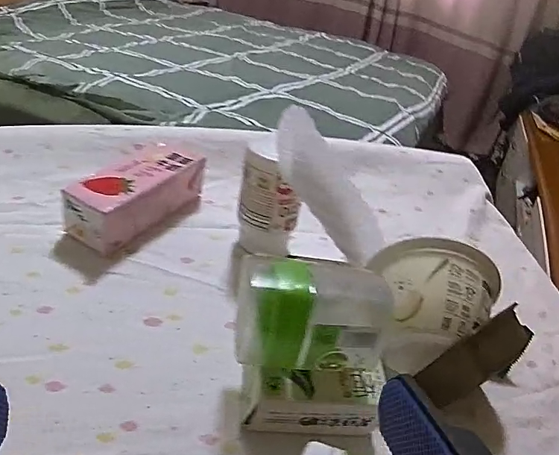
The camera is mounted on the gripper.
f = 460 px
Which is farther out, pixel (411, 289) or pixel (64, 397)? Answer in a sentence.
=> Pixel (411, 289) is deeper.
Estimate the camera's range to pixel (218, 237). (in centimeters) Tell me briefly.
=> Approximately 36.3 centimetres.
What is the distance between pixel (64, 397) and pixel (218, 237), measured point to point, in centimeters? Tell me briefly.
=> About 18.2 centimetres.
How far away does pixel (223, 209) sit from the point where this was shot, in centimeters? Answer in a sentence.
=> I'd estimate 39.5 centimetres.
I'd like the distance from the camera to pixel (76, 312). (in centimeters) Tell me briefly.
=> Depth: 26.7 centimetres.
